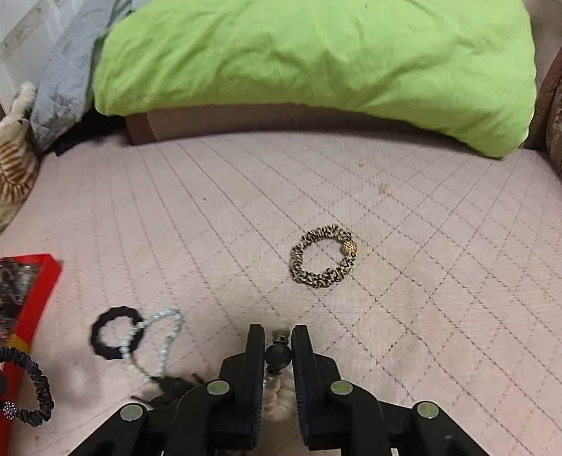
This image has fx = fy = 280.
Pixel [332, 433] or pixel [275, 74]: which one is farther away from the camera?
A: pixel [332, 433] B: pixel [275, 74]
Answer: B
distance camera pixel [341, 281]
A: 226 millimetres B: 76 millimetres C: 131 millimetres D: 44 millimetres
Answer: A
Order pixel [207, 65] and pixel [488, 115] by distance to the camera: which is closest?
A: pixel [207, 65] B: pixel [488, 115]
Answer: B
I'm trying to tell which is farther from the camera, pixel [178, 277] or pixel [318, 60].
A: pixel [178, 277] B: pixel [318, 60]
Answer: B
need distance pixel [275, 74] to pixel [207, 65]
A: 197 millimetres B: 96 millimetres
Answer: B
